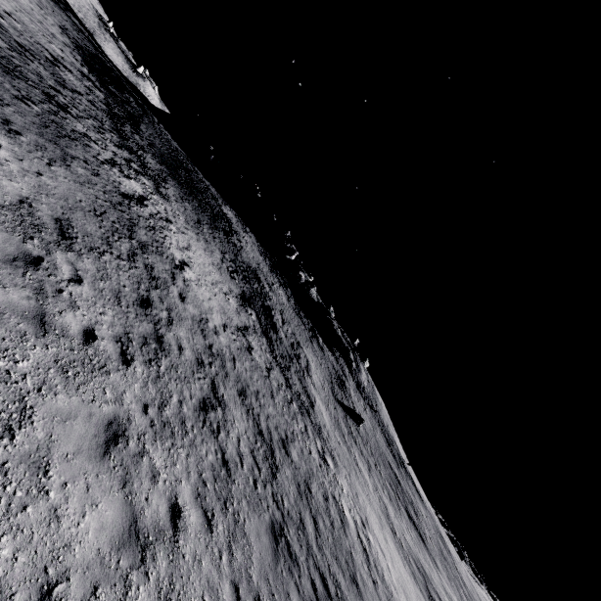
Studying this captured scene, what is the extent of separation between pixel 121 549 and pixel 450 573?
178ft

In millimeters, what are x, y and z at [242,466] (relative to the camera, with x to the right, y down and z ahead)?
(-1798, 5096, 9662)

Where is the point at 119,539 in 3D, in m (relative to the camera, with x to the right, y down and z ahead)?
(-2.67, 3.53, 4.65)

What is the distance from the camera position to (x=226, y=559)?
21.3 ft

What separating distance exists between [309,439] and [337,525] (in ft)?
17.2

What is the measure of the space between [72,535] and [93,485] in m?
0.79

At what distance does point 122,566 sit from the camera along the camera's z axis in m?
4.45

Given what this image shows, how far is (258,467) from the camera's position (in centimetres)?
1070

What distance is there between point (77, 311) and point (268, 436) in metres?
9.22

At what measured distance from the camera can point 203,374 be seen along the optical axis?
1137cm

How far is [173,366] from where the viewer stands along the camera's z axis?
971 centimetres

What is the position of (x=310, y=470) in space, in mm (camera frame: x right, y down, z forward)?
(503, 8474, 15678)

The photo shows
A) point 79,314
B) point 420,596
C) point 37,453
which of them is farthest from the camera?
point 420,596

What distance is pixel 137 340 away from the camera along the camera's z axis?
8764 millimetres

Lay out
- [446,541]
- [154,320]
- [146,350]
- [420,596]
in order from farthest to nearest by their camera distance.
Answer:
1. [446,541]
2. [420,596]
3. [154,320]
4. [146,350]

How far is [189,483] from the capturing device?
6951mm

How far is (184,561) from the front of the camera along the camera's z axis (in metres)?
5.49

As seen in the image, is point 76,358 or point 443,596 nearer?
point 76,358

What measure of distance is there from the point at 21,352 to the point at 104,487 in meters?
2.55

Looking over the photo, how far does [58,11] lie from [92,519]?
5548 cm

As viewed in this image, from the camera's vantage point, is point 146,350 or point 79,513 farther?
point 146,350

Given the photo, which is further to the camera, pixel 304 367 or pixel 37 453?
pixel 304 367

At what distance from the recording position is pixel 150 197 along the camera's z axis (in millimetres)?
20373
